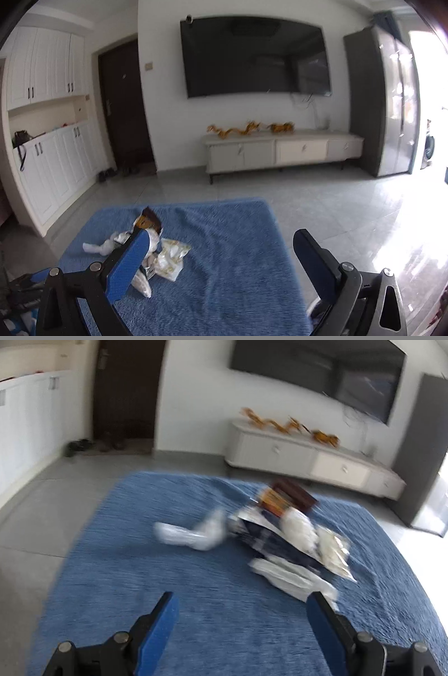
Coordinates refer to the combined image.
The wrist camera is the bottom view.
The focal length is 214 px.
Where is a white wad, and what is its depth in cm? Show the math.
Location: (300, 527)
Edges: (280, 516), (316, 543)
Apparent size = √((316 − 280)² + (543 − 516)²) = 45 px
True size ≈ 6.4 cm
Distance from the camera = focal length × true size ÷ apparent size = 214 × 6.4 ÷ 45 = 30.4 cm
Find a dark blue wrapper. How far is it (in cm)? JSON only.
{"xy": [270, 540], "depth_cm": 28.1}
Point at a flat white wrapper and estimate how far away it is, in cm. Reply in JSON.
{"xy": [291, 578], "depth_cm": 25.7}
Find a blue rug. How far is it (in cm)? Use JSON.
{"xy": [211, 651], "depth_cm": 18.5}
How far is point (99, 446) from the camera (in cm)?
167.5
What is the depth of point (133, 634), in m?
0.074
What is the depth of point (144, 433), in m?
1.906
